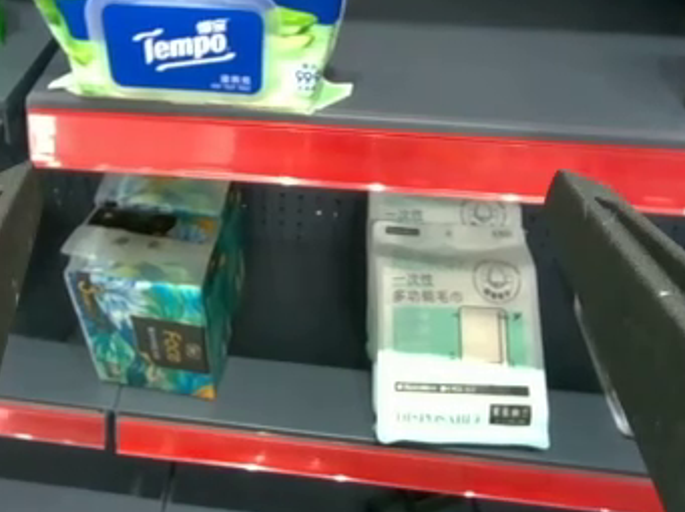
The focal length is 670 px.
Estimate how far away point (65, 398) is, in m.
0.697
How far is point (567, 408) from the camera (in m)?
0.716
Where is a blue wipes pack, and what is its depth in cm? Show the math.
Location: (193, 19)
Edges: (40, 12), (337, 22)
Size in pixels = √((337 − 40)² + (22 − 12)²) = 297 px
Real size ≈ 18.0 cm
Distance = focal length × real size ÷ size in pixels = 670 × 18.0 ÷ 297 = 40.6 cm
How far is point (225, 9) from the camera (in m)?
0.374
